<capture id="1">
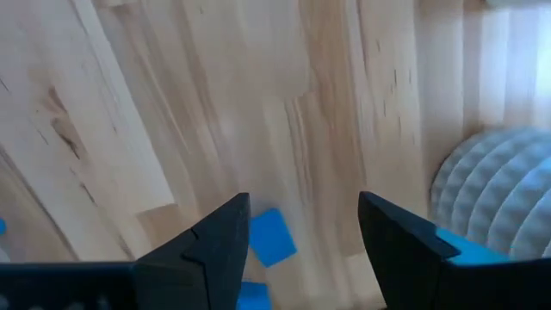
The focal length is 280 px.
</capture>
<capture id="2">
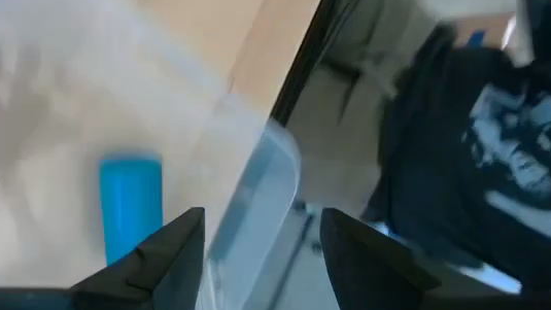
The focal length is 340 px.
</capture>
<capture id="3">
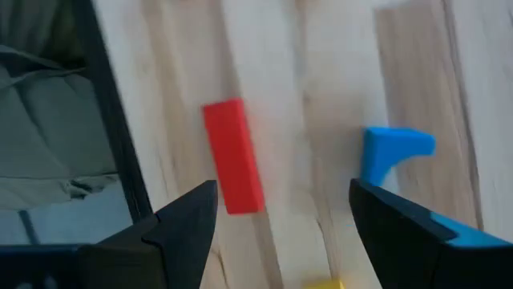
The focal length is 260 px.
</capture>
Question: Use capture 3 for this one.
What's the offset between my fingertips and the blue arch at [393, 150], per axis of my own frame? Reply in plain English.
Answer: The end effector reaches the blue arch at [393, 150] with its fingertips after moving 0.057 m right, 0.006 m up and 0.029 m forward.

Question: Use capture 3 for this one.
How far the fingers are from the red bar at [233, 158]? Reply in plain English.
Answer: From the end effector fingertips to the red bar at [233, 158] it is 0.073 m.

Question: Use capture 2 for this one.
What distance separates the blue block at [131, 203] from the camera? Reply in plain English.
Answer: The camera sees the blue block at [131, 203] at a depth of 0.186 m.

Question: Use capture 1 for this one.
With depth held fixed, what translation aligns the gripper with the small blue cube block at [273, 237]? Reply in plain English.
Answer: Centering the claw on the small blue cube block at [273, 237] means moving it 0.017 m left and 0.087 m down.

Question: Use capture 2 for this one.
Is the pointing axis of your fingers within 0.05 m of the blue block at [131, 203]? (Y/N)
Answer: N

